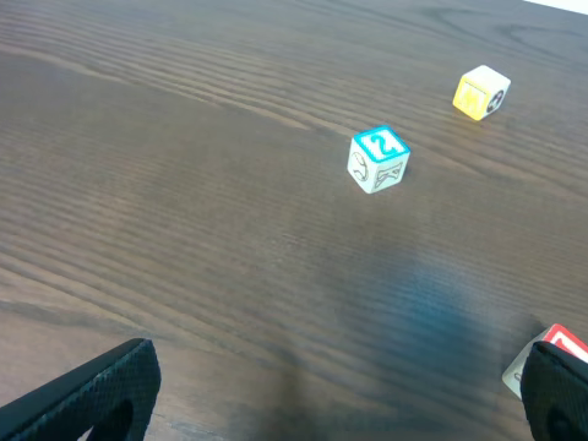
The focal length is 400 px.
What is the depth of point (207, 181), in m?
0.27
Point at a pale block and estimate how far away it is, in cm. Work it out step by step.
Pixel: (379, 153)
Edge pixels: (354, 177), (400, 140)
Apparent span = √((400 - 354)² + (177 - 140)²) = 59 px
Physical span ≈ 4.0 cm
Depth = focal length · physical span / apparent span = 400 · 4.0 / 59 = 27.1 cm
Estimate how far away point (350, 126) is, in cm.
32.0
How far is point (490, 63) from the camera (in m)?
0.40
